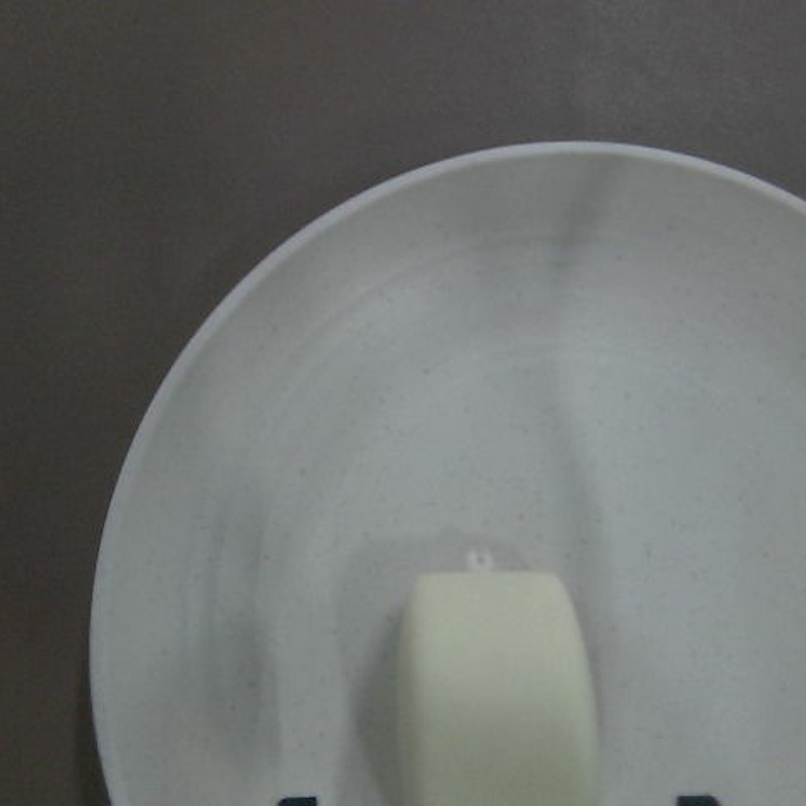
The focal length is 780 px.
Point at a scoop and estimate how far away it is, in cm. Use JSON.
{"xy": [497, 706], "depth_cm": 14.7}
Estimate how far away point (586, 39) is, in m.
0.208
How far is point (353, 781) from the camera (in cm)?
17.1
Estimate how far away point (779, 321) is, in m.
0.187
